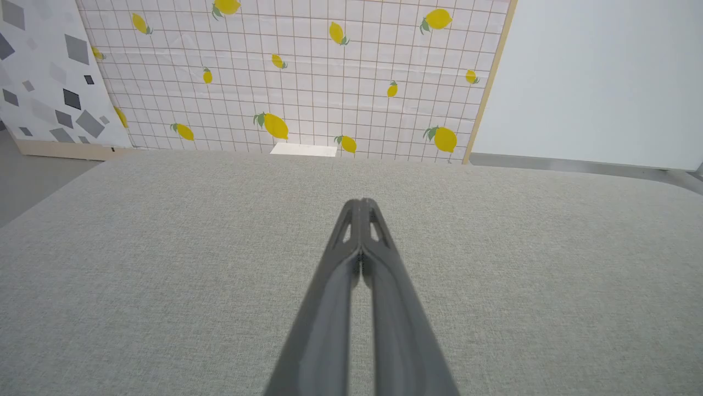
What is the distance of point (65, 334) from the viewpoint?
188 mm

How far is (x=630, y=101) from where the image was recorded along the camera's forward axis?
98.1 cm

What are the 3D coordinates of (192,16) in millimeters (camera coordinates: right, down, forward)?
(-460, -500, 765)

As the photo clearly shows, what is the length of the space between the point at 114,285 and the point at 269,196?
172 mm

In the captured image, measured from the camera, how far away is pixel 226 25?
77.5 cm

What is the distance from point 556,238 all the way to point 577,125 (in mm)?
1058

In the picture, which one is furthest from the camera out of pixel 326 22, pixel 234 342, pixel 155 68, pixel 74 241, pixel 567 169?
pixel 567 169

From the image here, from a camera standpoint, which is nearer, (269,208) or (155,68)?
(269,208)

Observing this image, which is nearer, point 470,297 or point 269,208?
point 470,297

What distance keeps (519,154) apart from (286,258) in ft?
3.94

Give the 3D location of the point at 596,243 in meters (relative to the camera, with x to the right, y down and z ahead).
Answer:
(0.282, 0.065, 0.296)

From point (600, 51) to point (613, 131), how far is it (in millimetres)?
358

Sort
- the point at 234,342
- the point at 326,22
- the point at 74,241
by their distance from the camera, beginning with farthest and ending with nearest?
the point at 326,22 > the point at 74,241 > the point at 234,342

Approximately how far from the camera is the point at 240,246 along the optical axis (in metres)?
0.27

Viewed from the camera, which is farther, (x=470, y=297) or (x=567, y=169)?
(x=567, y=169)

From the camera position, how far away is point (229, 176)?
377mm

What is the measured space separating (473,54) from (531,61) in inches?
12.45

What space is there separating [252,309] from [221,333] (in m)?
0.03

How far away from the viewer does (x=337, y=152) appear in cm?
99.0

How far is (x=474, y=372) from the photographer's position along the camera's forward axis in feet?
0.61

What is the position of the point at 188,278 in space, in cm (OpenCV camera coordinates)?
(-14.3, 8.1, 23.4)

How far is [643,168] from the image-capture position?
113.7cm

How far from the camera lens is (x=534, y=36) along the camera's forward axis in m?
0.88
